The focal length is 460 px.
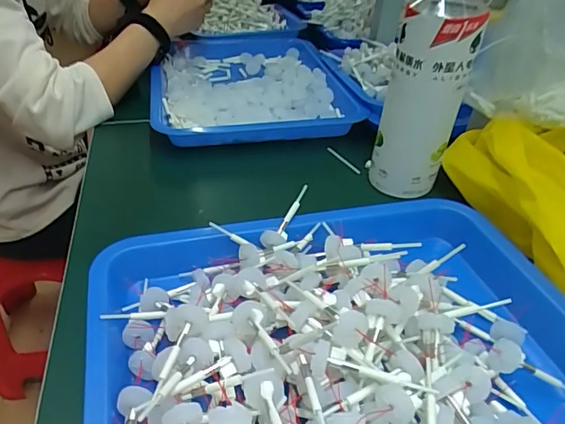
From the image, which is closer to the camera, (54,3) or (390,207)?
(390,207)

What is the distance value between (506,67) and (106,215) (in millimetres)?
464

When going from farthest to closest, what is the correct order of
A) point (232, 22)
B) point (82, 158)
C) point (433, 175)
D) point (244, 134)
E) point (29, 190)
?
point (232, 22) → point (82, 158) → point (29, 190) → point (244, 134) → point (433, 175)

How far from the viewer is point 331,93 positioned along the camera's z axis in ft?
2.17

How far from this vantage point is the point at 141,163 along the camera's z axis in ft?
1.74

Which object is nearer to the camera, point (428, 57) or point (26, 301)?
point (428, 57)

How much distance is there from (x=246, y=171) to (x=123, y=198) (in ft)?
0.50

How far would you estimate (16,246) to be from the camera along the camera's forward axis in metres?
0.79

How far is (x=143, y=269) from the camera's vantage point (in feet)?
1.17

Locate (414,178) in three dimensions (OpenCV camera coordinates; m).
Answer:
(0.130, -0.033, 0.472)

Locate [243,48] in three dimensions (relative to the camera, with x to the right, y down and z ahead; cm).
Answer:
(-6.7, -27.5, 78.6)

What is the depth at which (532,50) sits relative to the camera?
0.44 meters

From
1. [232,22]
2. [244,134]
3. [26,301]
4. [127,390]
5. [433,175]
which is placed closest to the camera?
[127,390]

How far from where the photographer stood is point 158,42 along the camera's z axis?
2.117 feet

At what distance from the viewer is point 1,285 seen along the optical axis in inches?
33.24

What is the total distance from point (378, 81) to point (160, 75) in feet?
1.01

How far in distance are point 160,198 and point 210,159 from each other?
7.4 cm

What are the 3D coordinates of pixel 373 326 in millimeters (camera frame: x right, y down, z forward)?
(55, 70, 279)

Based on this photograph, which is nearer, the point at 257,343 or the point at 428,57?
the point at 257,343

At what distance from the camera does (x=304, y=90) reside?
0.68 m

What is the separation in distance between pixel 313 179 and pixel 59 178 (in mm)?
484

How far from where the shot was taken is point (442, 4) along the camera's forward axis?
0.41m

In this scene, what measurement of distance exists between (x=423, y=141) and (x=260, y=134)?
188 mm
